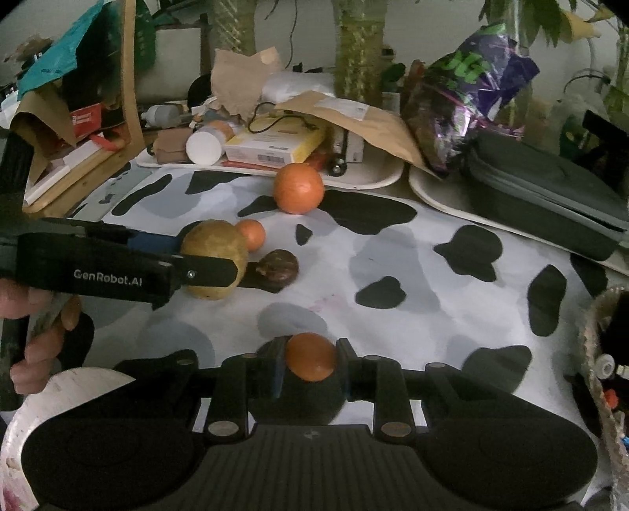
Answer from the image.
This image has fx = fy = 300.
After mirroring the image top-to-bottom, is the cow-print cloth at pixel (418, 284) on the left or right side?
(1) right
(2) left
1
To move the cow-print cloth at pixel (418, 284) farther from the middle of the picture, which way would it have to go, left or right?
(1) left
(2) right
2
